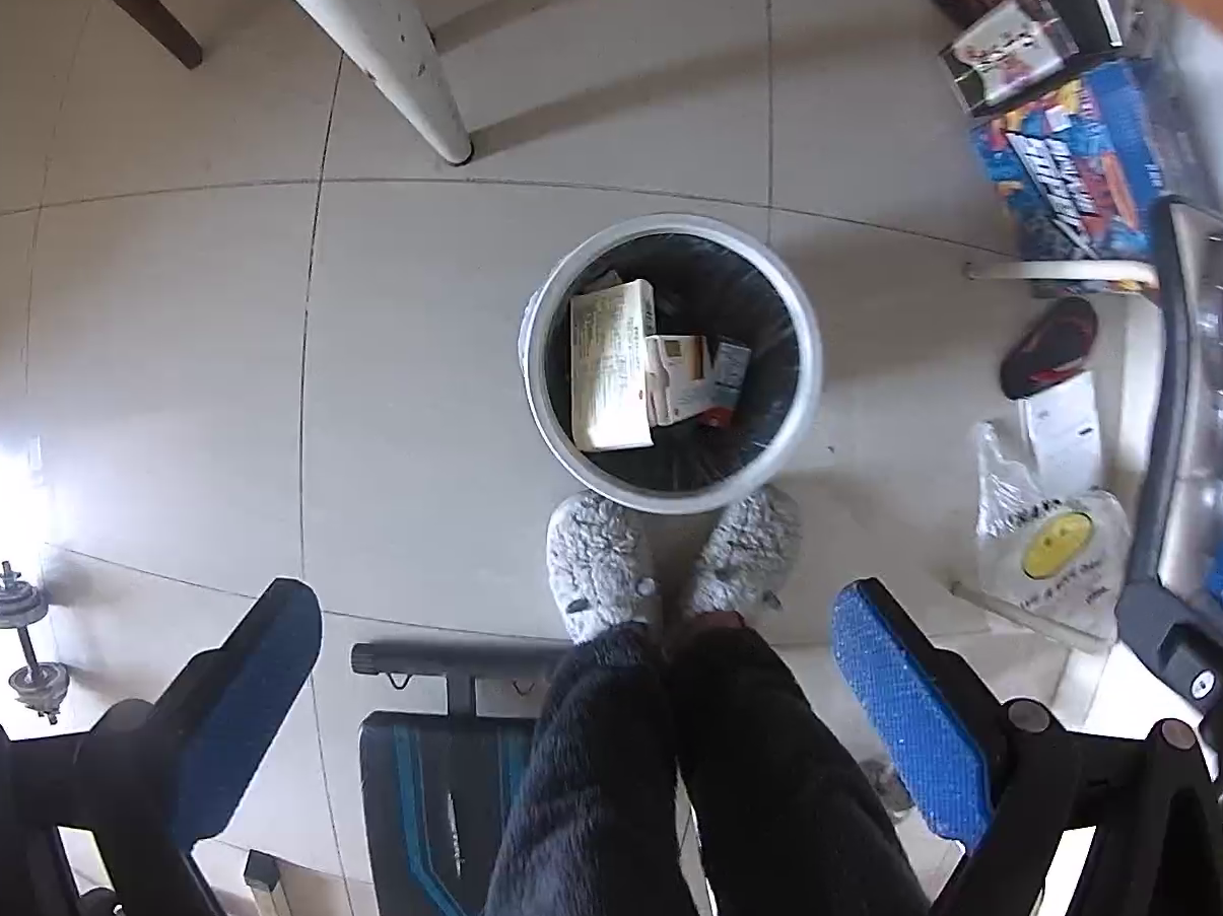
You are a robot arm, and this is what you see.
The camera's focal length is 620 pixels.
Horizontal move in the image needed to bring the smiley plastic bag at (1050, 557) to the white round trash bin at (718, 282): left.
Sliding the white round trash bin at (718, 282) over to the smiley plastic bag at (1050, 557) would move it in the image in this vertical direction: down.
